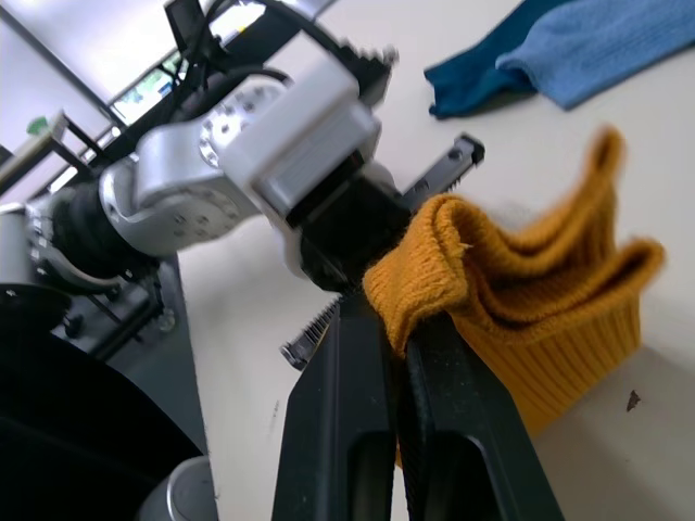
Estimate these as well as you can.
the spot at (633, 289) z-depth - 9.7 cm
the spot at (449, 203) observed depth - 8.1 cm
estimated 3D distance, the spot at (515, 102) to the spot at (506, 86) - 1.2 cm
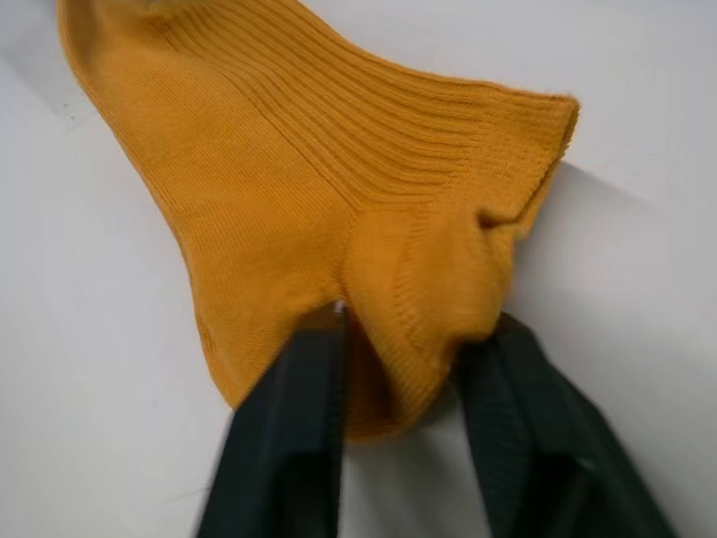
the spot at (323, 294) z-depth - 10.1 cm
the spot at (269, 305) observed depth - 10.1 cm
estimated 3D distance, the spot at (517, 232) to the spot at (20, 52) - 23.5 cm
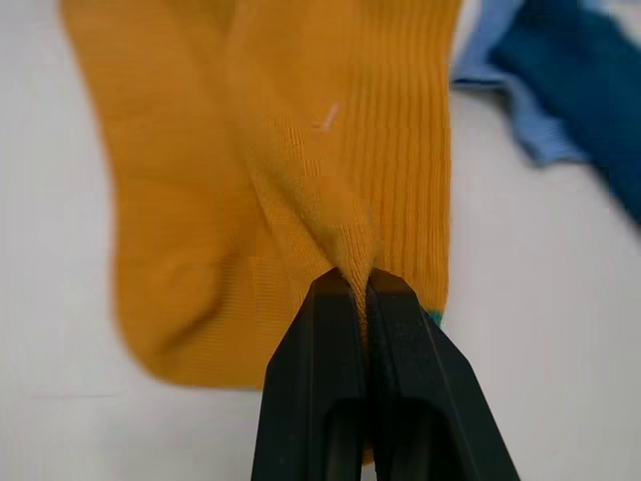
the spot at (436, 218) z-depth - 12.8 cm
the spot at (620, 86) observed depth - 19.0 cm
estimated 3D distance, the spot at (350, 294) to the spot at (351, 198) - 3.9 cm
